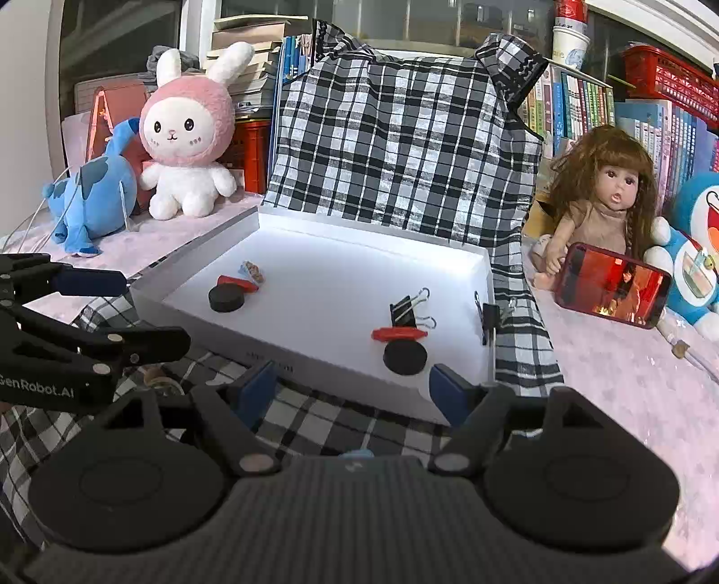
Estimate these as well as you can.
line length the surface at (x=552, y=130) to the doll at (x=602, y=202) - 184 millimetres
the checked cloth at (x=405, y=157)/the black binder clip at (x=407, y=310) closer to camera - the black binder clip
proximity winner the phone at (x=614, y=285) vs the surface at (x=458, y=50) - the phone at (x=614, y=285)
